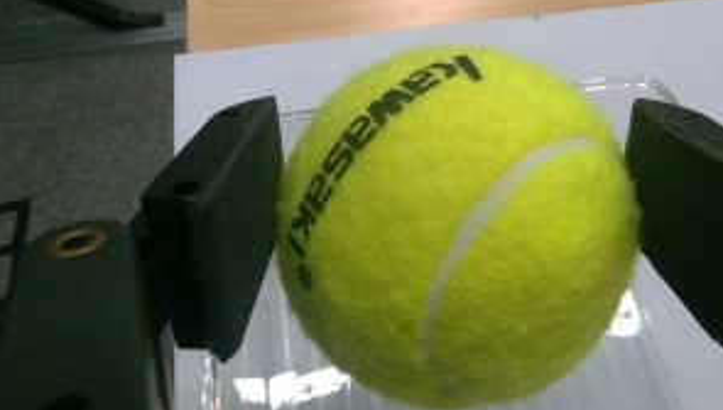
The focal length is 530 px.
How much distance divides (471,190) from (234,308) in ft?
0.136

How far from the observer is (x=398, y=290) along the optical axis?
0.225 ft

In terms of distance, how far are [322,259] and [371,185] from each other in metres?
0.012

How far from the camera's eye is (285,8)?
1.111 ft

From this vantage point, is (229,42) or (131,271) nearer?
(131,271)

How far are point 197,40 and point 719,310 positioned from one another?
0.316 m

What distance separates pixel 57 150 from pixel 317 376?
106.9 centimetres

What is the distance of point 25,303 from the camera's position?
0.216 ft

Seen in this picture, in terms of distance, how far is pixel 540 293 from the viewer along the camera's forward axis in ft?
0.224

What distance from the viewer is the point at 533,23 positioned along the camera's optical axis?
0.296 meters

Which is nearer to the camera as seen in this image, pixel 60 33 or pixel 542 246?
pixel 542 246

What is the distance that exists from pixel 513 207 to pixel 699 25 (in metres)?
0.309

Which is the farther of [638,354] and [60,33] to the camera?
[60,33]

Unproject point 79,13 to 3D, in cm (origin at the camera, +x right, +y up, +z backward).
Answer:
(-59.2, 40.6, -117.3)

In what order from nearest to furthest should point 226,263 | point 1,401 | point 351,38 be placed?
point 1,401, point 226,263, point 351,38

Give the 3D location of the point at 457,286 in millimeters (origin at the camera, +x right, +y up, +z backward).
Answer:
(12, -10, -67)

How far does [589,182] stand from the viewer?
0.228 feet

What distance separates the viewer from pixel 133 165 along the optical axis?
1069 millimetres

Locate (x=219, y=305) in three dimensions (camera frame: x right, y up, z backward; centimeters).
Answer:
(-2.0, -1.4, -8.0)

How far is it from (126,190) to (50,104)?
28.5 cm

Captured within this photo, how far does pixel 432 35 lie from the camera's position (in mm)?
294

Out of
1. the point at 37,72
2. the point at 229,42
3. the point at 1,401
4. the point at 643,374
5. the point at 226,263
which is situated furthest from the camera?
the point at 37,72

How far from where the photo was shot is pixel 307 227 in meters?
0.076
